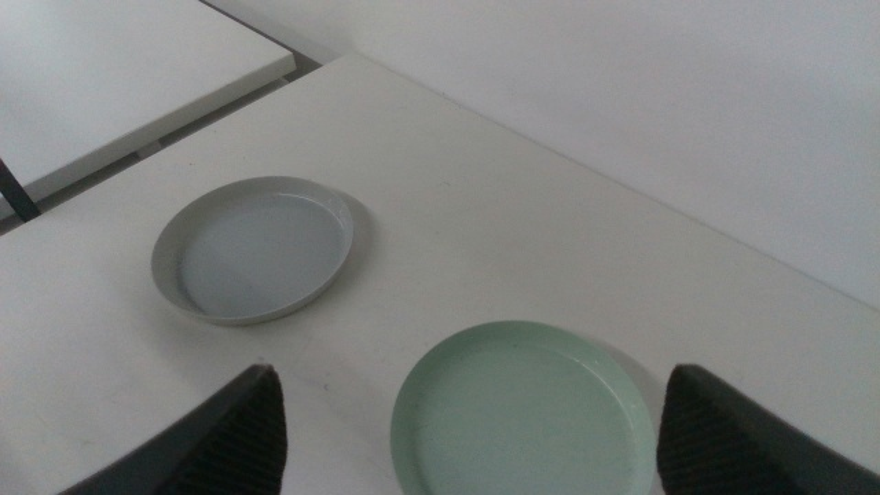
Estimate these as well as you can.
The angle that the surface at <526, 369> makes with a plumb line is 89 degrees.
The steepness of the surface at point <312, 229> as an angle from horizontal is 1 degree.
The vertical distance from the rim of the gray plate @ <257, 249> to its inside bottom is 15 millimetres.
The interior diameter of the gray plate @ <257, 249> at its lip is 174 millimetres.
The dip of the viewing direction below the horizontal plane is 47 degrees.
